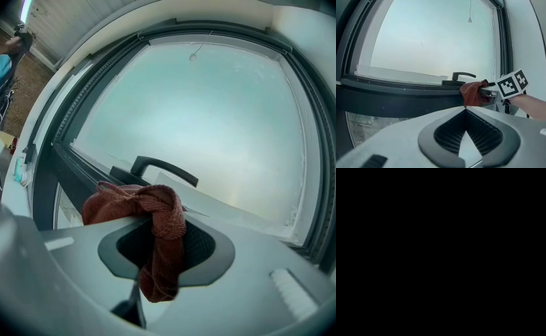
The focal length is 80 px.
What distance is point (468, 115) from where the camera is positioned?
0.326ft

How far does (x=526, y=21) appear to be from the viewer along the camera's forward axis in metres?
0.32

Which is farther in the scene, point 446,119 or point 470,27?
point 470,27

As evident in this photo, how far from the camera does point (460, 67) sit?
415 millimetres

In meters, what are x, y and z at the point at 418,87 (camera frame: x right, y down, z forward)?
(-0.074, 0.012, 0.281)

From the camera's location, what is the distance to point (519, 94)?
17.8 centimetres

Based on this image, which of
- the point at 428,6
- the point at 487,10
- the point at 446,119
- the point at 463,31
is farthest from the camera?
the point at 487,10

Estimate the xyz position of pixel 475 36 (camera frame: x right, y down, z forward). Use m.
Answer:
(0.212, -0.303, 0.446)

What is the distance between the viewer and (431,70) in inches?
14.08

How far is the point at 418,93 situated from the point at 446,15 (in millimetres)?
399

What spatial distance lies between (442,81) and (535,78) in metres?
0.63

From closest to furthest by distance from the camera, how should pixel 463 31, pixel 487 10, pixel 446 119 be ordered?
pixel 446 119 → pixel 463 31 → pixel 487 10

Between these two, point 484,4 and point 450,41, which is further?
point 484,4

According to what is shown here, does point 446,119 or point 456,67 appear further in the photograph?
point 456,67

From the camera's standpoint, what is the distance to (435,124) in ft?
0.26

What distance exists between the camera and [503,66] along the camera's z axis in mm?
493

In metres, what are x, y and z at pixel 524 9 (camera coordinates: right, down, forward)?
(0.677, -0.616, 0.300)

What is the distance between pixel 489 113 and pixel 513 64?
2.180ft

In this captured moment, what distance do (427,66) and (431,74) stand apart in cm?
3.5

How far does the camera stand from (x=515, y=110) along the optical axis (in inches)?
9.14

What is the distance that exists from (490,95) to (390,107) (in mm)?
339

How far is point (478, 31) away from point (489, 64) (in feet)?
0.82

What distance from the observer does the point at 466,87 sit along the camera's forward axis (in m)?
0.33
